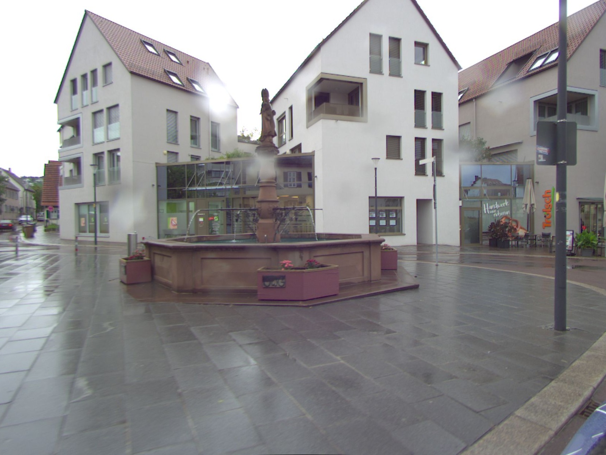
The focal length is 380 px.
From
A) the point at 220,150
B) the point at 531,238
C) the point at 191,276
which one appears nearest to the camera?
the point at 191,276

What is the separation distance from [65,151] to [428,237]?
28.4 m

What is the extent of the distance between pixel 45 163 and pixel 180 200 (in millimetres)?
39746

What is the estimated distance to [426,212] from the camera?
81.1 ft

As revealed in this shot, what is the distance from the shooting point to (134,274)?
870 centimetres

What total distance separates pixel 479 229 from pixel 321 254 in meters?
22.4

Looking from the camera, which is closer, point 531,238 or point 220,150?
point 531,238

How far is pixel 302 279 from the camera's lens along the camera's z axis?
21.6 ft

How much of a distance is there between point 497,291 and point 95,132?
28.8 meters

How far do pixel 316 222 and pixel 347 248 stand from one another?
14.5m

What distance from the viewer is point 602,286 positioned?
843 cm

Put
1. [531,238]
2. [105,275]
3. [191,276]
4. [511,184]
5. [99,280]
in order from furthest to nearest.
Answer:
[511,184] → [531,238] → [105,275] → [99,280] → [191,276]

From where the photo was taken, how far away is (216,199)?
24639 mm

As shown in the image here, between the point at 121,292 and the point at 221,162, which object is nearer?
the point at 121,292

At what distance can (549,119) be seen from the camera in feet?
17.1

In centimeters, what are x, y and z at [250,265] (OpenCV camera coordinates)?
(-103, 71, 734)

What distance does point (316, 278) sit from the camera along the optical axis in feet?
21.9

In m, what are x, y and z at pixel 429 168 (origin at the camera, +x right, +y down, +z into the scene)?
(8.01, -3.56, 23.66)

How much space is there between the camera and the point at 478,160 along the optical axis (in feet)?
81.0

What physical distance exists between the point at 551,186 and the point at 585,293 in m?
19.8

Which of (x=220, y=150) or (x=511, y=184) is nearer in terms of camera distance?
(x=511, y=184)

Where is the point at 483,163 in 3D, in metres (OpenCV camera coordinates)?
(11.95, -4.08, 24.74)

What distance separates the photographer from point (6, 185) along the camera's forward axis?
72.3 m
